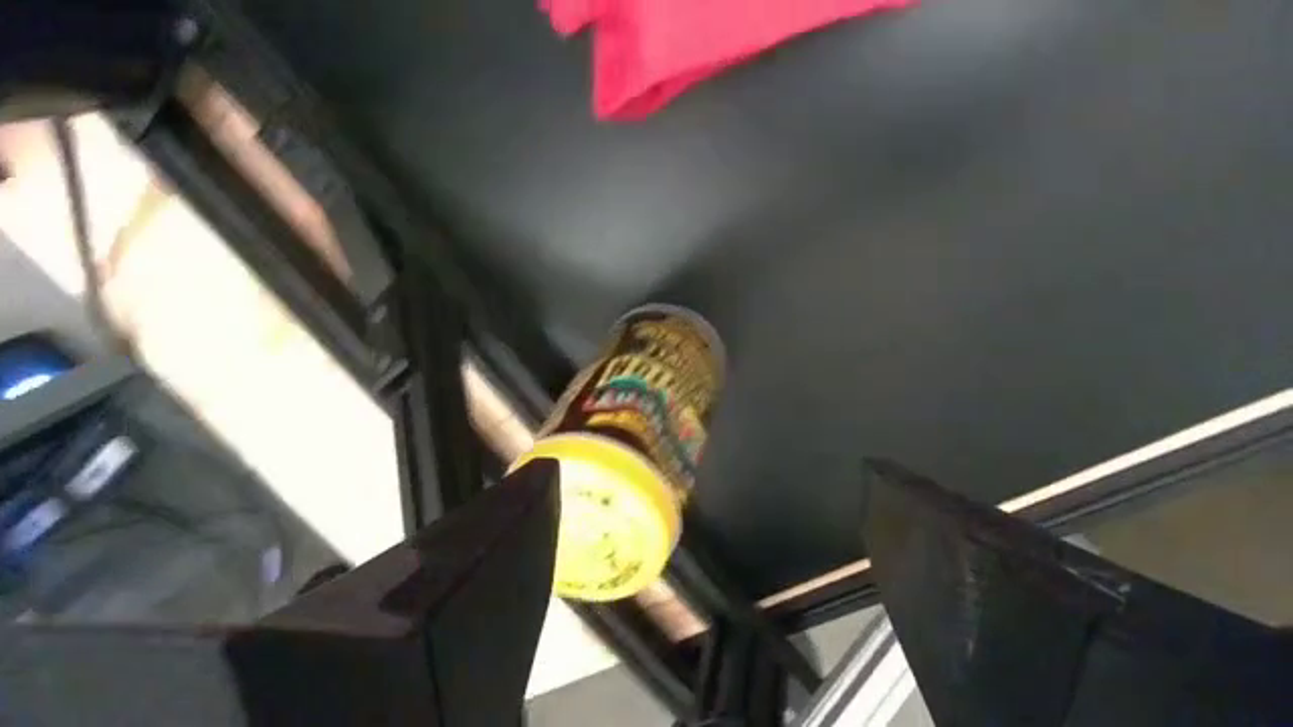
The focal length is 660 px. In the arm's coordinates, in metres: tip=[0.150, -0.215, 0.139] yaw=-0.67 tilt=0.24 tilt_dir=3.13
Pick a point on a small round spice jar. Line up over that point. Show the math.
Small round spice jar: at (633, 449)
Going straight down, the gripper lands at: (759, 233)
Error right in the image ≈ -0.026 m
Error up in the image ≈ -0.031 m
Image right, in the arm's axes = (cos(yaw), sin(yaw)) = (cos(-0.67), sin(-0.67)) = (0.784, -0.621)
Image up, in the arm's axes = (-sin(yaw), cos(yaw)) = (0.621, 0.784)
Move = error right × image right + error up × image up = -0.026 × (0.784, -0.621) + (-0.031) × (0.621, 0.784) = (-0.040, -0.008) m
New position = tip + move = (0.150, -0.215) + (-0.040, -0.008) = (0.110, -0.223) m
Distance to move = √((-0.040)² + (-0.008)²) = 0.041 m
Lined up before moving (within 0.02 m)? 0.041 ≥ 0.02, so no
